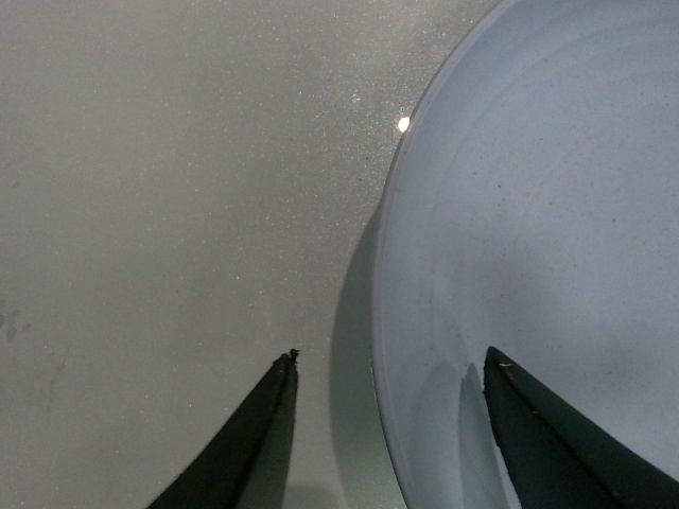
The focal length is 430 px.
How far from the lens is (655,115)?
0.403ft

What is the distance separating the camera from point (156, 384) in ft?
0.39

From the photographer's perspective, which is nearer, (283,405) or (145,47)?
(283,405)

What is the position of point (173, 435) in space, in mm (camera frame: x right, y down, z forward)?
(-47, 49, 118)

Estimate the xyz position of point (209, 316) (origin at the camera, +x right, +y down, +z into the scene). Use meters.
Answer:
(-0.037, 0.016, 0.122)

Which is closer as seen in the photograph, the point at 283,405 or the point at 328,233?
the point at 283,405

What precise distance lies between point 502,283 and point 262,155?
7.9 centimetres

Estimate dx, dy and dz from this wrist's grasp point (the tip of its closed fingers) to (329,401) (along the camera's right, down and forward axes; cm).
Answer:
(-1.2, 1.8, 1.6)

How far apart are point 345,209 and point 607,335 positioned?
0.08 meters

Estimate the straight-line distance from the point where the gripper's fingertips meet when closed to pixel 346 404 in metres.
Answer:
0.03

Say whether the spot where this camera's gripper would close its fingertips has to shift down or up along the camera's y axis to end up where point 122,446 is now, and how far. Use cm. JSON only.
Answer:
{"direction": "down", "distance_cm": 3.1}

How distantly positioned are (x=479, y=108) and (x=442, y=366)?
0.229 feet

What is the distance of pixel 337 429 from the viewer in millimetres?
116

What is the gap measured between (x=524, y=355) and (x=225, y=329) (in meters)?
0.08

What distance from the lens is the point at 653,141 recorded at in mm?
122

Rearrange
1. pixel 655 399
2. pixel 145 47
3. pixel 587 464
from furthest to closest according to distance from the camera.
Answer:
1. pixel 145 47
2. pixel 655 399
3. pixel 587 464

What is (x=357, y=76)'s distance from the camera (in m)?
0.13

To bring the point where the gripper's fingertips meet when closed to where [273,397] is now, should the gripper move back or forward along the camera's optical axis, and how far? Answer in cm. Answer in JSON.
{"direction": "back", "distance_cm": 2.0}

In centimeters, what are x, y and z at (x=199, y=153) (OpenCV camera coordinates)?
(-4.2, -3.2, 12.8)

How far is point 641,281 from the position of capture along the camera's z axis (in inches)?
4.58

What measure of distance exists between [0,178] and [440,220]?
0.431ft

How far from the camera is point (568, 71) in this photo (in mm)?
119

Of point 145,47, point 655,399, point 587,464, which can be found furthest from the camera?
point 145,47

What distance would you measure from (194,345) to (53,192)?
6.4 centimetres

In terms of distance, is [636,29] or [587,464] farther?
[636,29]

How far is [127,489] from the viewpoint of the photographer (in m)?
0.12

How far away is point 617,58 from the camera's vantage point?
0.397ft
